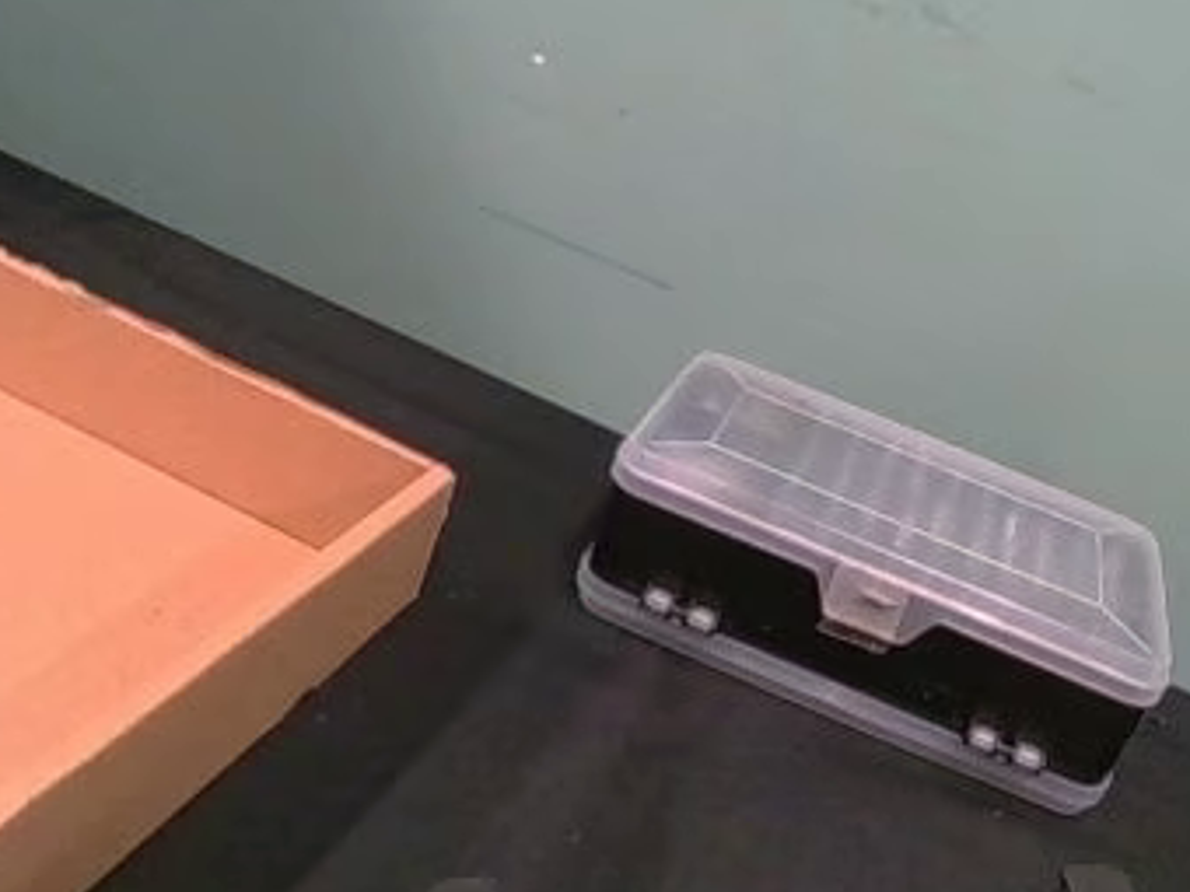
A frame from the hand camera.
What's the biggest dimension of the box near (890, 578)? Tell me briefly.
Tip to tip, the box near (890, 578) measures about 15.2 centimetres.
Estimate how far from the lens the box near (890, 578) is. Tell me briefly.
The box near (890, 578) has a depth from the camera of 35.4 centimetres.
